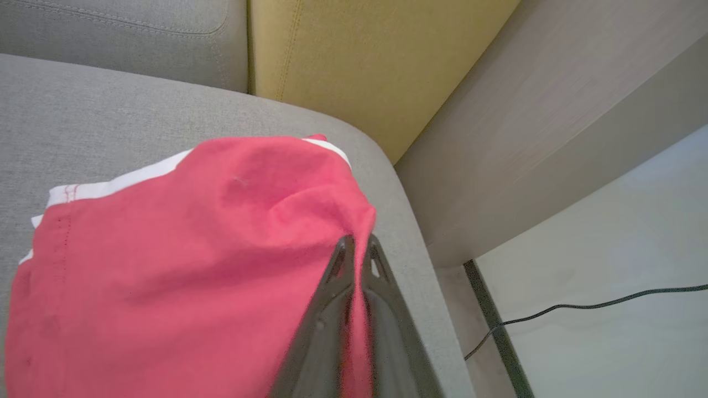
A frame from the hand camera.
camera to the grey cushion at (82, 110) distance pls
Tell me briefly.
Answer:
20.7 centimeters, roughly.
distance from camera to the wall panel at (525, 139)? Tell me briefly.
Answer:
The depth is 39.8 centimeters.
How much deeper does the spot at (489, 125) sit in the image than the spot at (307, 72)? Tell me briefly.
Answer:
About 7.0 centimeters further away.
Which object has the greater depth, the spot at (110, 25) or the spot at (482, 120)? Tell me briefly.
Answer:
The spot at (482, 120) is deeper.
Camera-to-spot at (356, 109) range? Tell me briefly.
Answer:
I'd estimate 43.4 centimeters.
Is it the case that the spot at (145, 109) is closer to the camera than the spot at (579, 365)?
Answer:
Yes.
